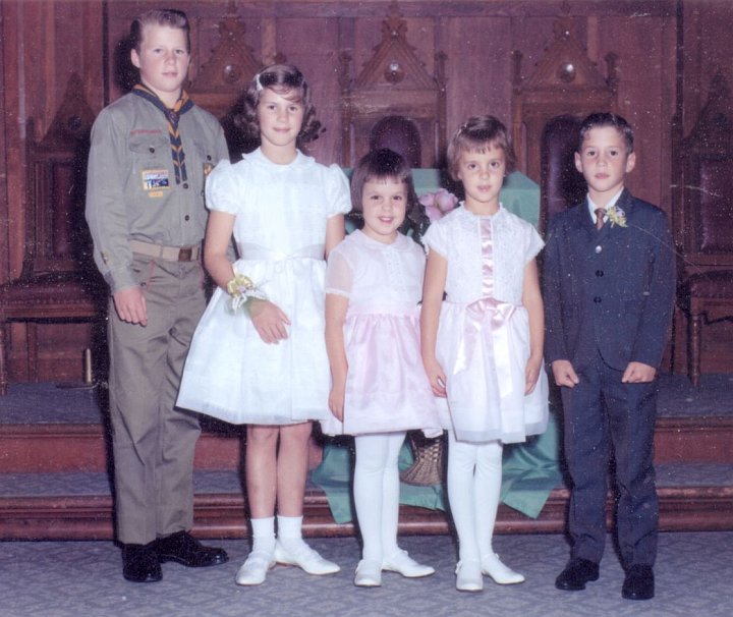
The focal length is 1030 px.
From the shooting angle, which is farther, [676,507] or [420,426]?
[676,507]

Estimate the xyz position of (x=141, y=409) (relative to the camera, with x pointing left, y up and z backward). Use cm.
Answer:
(64, -29, -294)

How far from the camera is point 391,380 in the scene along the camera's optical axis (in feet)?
9.25

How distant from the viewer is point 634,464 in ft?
9.23

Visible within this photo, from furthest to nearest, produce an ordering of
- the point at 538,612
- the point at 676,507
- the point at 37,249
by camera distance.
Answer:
1. the point at 37,249
2. the point at 676,507
3. the point at 538,612

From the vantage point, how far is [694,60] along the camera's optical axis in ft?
18.1

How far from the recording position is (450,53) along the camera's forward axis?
18.9 ft

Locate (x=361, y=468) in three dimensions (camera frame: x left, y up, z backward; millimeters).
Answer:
(13, -450, -2889)

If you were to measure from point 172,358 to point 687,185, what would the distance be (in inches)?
137

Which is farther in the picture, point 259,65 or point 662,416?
point 259,65

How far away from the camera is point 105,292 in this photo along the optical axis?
5.05 meters

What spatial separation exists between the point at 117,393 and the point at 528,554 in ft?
4.46

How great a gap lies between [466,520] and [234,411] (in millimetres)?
707

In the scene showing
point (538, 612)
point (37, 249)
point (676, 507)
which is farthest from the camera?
point (37, 249)

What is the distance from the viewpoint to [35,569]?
3.11 m

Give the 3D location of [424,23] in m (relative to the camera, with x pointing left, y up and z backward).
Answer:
(-0.32, 1.58, -5.72)

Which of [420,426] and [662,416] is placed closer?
[420,426]

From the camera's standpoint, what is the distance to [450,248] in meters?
2.87

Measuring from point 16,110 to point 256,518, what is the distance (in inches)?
132

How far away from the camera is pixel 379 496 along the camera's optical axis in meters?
2.89

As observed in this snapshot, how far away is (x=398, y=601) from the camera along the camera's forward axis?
9.12ft

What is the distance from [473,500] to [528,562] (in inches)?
15.4

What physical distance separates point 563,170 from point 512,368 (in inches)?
121
